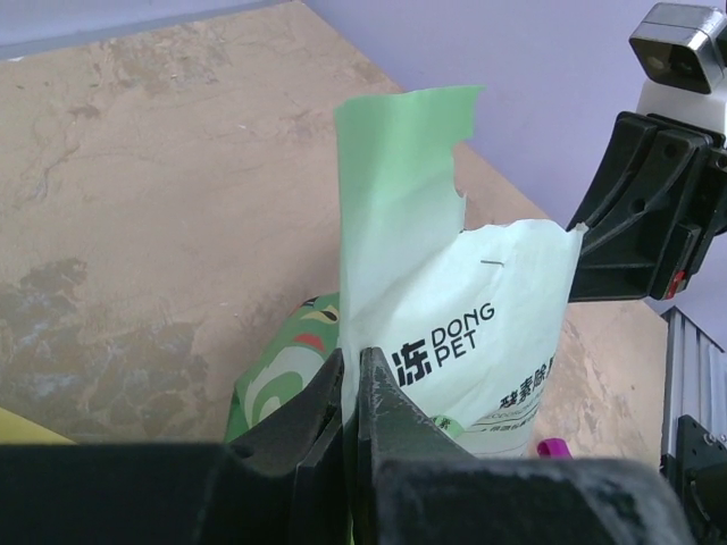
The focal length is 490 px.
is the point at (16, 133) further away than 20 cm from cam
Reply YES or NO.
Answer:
YES
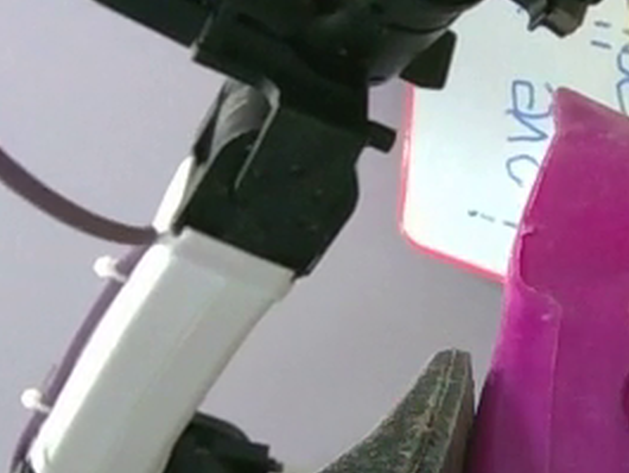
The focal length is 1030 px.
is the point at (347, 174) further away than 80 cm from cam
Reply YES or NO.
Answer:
NO
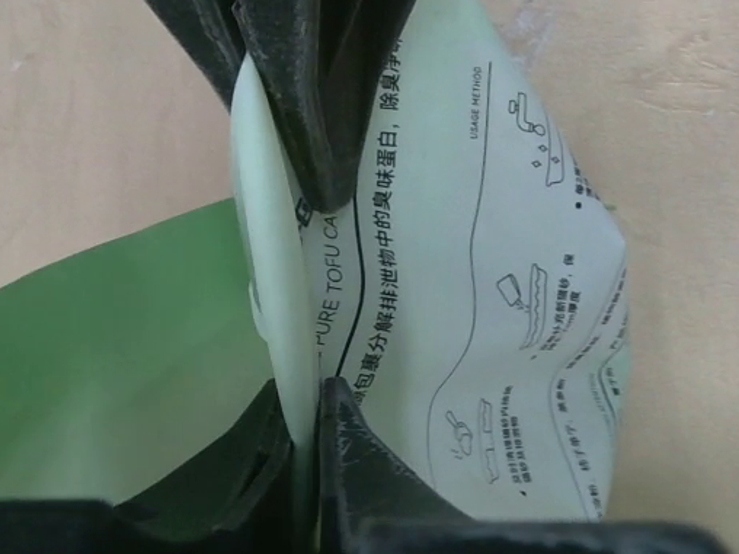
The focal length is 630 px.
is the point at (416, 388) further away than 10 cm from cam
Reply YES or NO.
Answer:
YES
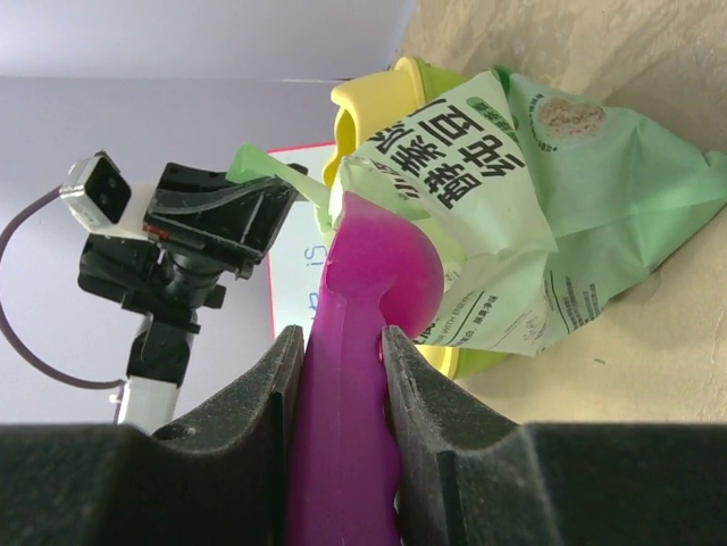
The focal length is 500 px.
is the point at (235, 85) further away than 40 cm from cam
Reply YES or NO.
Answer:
YES
